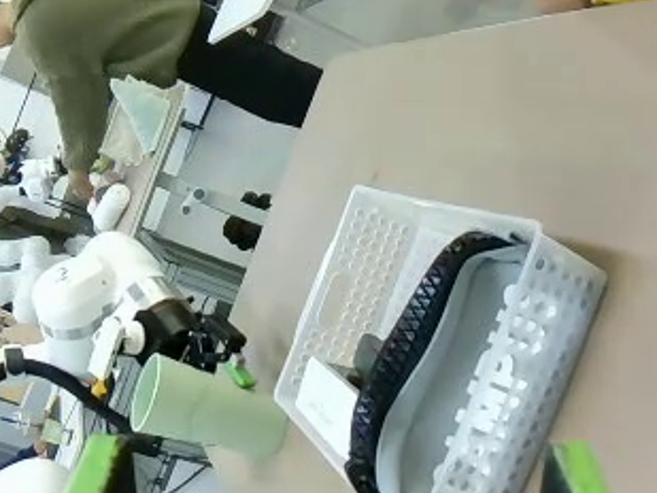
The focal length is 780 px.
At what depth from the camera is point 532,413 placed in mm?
412

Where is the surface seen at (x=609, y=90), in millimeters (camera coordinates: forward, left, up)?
(449, -173, 94)

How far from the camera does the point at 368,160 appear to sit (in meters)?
0.751

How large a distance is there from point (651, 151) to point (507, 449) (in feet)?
0.598

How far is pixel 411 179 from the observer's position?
657mm

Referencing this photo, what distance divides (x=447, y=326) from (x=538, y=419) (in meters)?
0.078

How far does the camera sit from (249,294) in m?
0.933

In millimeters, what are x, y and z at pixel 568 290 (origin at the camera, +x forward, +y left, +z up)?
(399, -128, -23)

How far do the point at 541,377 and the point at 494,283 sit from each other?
5.9 cm

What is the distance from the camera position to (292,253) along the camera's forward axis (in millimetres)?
845

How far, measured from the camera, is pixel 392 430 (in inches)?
15.99

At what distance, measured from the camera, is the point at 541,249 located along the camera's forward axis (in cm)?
37.5

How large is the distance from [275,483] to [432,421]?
1.090 ft

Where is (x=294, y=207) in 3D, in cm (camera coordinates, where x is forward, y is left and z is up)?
(88.7, 3.9, 4.5)

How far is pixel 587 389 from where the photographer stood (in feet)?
1.320

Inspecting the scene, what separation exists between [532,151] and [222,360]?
45.7 cm

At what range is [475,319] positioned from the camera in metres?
0.406
